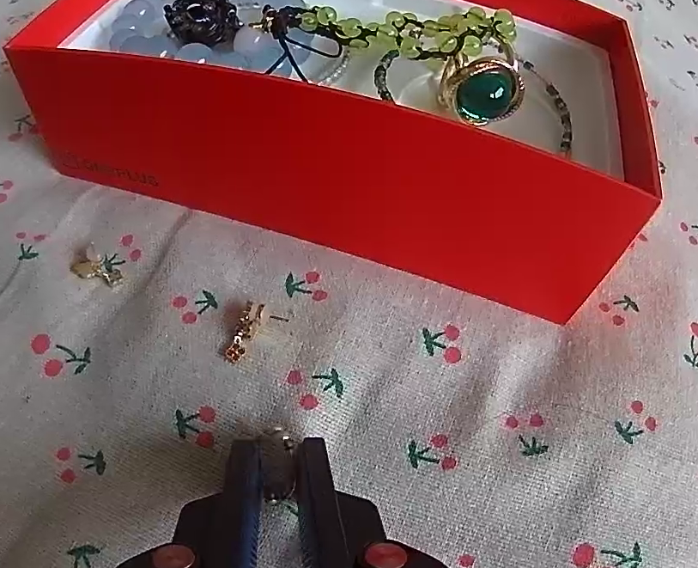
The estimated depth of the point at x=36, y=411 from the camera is 11.8 centimeters.
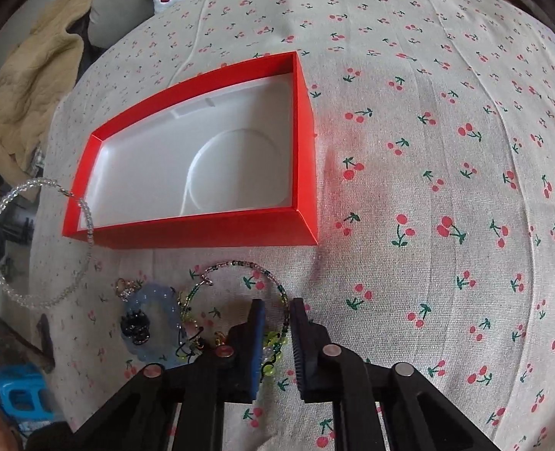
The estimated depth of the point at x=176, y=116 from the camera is 13.5 centimeters.
